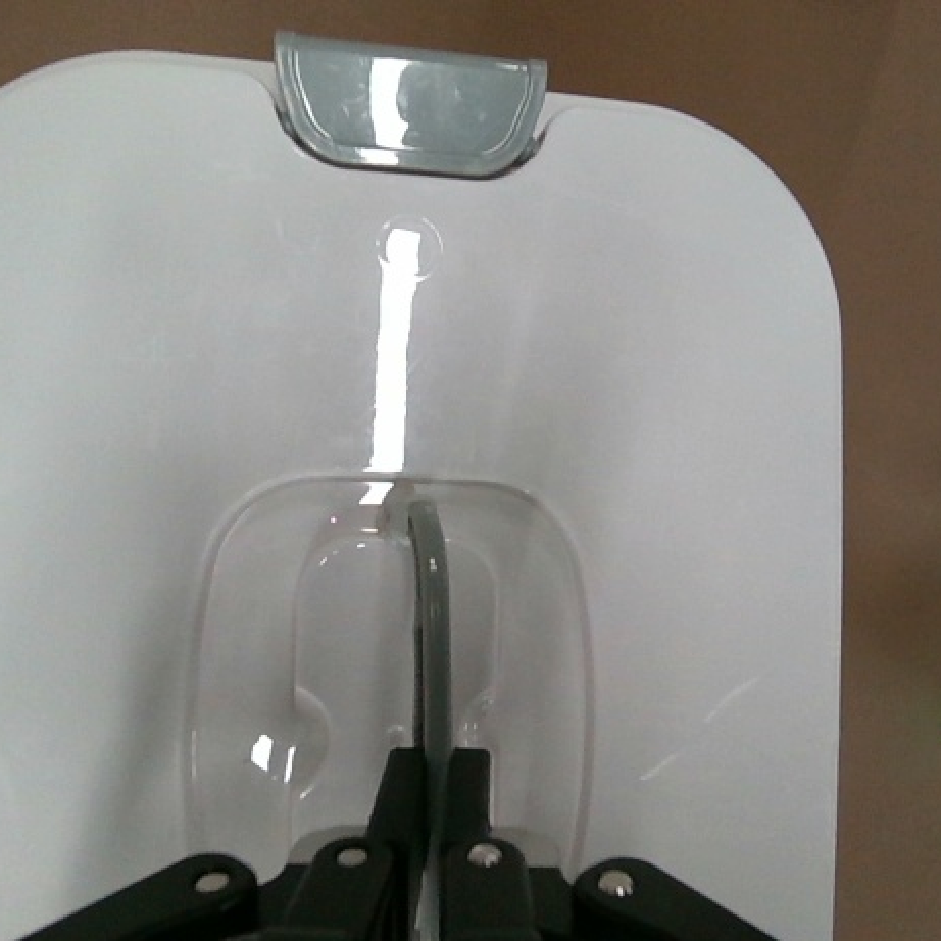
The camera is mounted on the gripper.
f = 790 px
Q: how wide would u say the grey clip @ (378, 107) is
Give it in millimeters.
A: 26
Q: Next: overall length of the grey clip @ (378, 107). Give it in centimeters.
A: 5.9
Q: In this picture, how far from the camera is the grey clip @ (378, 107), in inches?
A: 7.1
